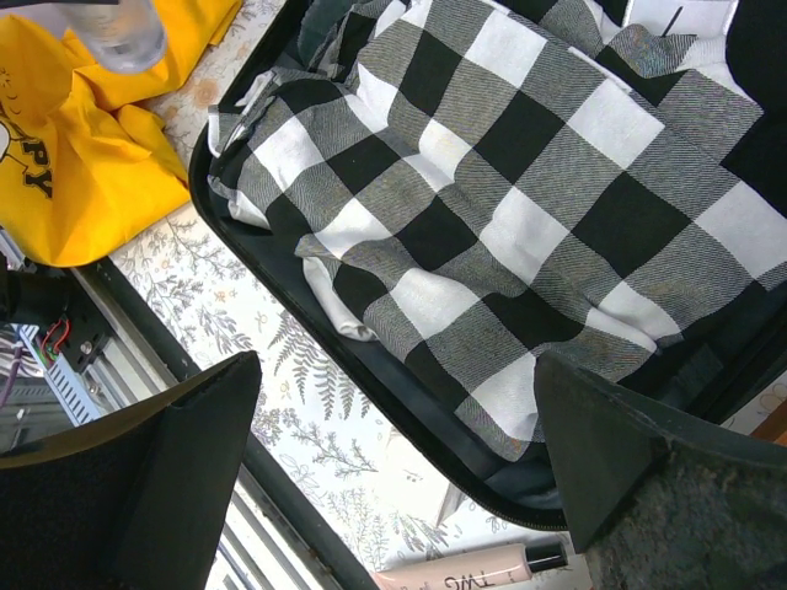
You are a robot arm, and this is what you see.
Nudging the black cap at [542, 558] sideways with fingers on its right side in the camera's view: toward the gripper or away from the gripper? toward the gripper
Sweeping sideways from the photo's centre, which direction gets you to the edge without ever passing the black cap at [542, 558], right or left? left
